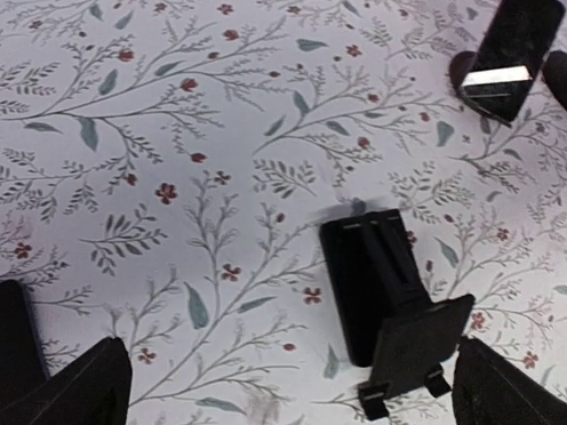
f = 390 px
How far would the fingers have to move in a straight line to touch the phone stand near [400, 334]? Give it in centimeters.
about 13.8 centimeters
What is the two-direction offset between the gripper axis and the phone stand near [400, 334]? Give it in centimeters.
6.4 centimeters right, then 8.9 centimeters down
